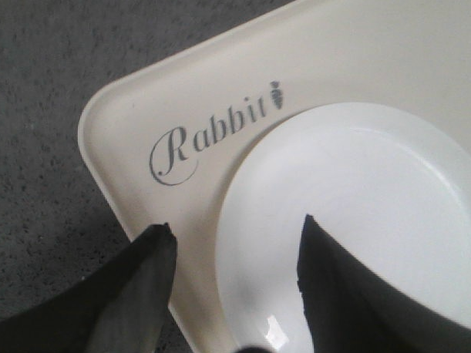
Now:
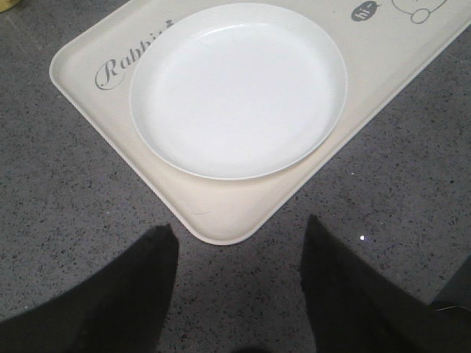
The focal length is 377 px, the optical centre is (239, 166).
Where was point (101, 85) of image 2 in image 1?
[158, 173]
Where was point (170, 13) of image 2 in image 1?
[278, 70]
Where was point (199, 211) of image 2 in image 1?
out of view
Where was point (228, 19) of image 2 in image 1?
[369, 126]
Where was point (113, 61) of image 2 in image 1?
[183, 131]
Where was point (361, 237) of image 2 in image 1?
out of view
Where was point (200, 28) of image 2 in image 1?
[328, 129]
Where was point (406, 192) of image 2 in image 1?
out of view
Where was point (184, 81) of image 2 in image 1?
[290, 209]
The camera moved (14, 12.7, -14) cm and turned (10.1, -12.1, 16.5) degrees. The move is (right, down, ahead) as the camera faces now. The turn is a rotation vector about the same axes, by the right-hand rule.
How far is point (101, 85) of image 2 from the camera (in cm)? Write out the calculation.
Match in image 1: (158, 173)
Lens distortion: small
Corrected for the turn = (158, 173) rotated by (-10.1, 12.1, -16.5) degrees = (252, 250)
Shift in y = 250 - 85 = 165 px
Pixels from centre = 250 - 166 = 84 px
Depth = (focal length * move down - pixels from centre * move ahead) / shift = (377 * 12.7 - 84 * (-14)) / 165 = (4787.9 - (-1176)) / 165 = 5963.9 / 165 = 36.1 cm
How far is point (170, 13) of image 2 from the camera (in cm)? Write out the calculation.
Match in image 1: (278, 70)
Lens distortion: small
Corrected for the turn = (278, 70) rotated by (-10.1, 12.1, -16.5) degrees = (338, 117)
Shift in x = 338 - 170 = 168 px
Pixels from centre = 338 - 239 = 99 px
Depth = (focal length * move right - pixels from centre * move ahead) / shift = (377 * 14 - 99 * (-14)) / 168 = (5278 - (-1386)) / 168 = 6664 / 168 = 39.7 cm
